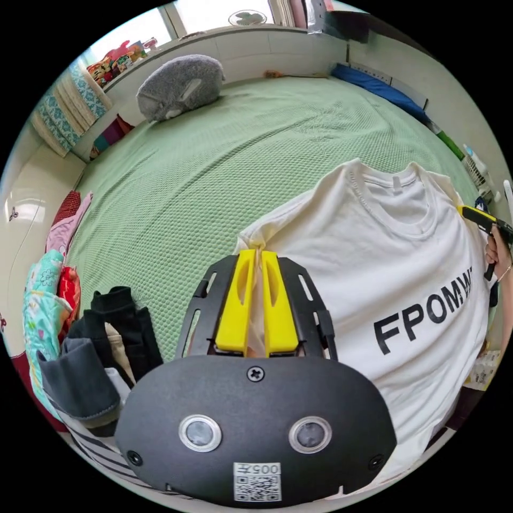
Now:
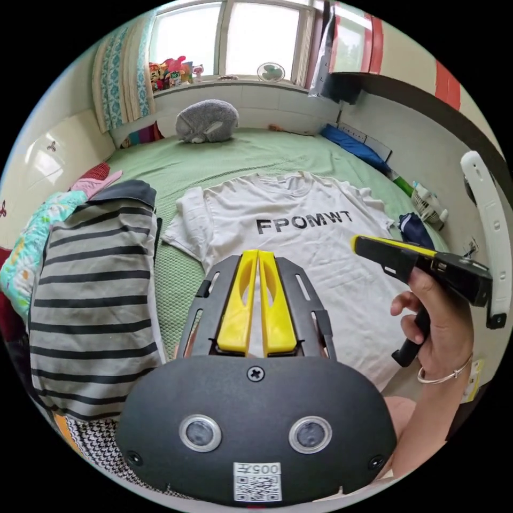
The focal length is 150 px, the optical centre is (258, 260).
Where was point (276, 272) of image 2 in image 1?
moved
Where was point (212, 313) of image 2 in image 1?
moved
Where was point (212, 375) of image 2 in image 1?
on the gripper
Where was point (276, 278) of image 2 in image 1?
moved
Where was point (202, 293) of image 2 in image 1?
on the gripper
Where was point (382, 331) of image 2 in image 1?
out of view
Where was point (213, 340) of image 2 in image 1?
on the gripper
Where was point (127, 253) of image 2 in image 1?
out of view
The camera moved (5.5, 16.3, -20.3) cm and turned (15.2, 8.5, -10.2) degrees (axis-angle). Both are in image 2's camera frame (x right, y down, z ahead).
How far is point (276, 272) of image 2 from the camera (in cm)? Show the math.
Match in image 1: it moved, so can't triangulate
Depth by eye ~ 10.0 cm
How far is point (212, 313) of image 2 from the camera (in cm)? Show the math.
Match in image 1: it moved, so can't triangulate
Depth by eye ~ 7.4 cm
